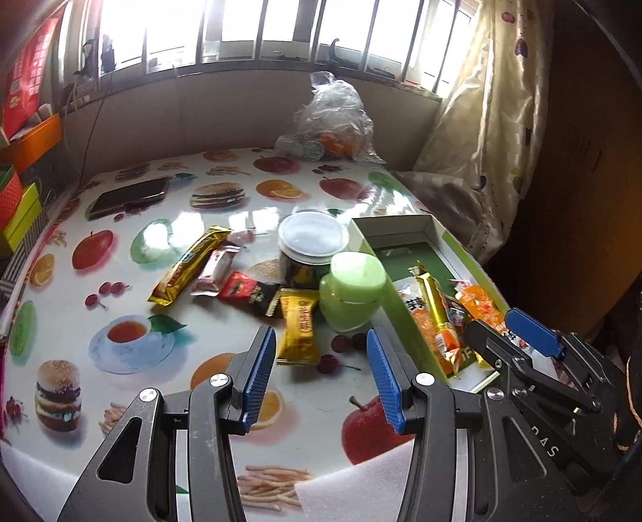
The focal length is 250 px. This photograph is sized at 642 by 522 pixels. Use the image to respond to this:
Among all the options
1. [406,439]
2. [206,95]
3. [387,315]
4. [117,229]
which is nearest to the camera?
[406,439]

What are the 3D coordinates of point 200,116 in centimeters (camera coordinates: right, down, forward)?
(-28.3, -36.5, 45.4)

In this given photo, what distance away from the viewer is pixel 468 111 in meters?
0.55

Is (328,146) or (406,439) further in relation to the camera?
(328,146)

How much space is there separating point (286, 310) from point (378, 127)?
64.1 centimetres

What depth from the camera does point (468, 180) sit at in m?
0.62

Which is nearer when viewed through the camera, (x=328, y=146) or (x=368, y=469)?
(x=368, y=469)

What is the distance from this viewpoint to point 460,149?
0.63 metres

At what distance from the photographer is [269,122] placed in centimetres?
52.4

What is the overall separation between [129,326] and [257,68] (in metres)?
0.58

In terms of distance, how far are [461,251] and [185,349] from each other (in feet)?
1.17

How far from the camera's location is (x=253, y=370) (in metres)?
0.09

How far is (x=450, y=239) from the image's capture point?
322 mm

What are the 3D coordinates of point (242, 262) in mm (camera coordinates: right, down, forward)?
(-90, -8, 279)

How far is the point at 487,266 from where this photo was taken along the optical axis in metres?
0.77

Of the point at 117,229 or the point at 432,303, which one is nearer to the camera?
the point at 432,303

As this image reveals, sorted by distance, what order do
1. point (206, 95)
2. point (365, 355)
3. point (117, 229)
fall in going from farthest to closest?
point (206, 95) → point (117, 229) → point (365, 355)

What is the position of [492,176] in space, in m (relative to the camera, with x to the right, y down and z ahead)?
(0.482, -0.259, 0.527)

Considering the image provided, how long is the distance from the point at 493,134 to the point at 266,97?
61.6 cm

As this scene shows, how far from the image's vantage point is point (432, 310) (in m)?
0.24

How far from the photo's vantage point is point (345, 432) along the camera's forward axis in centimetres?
17.2

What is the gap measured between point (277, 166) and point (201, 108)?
0.26 metres

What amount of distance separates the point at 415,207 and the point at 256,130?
0.42 metres
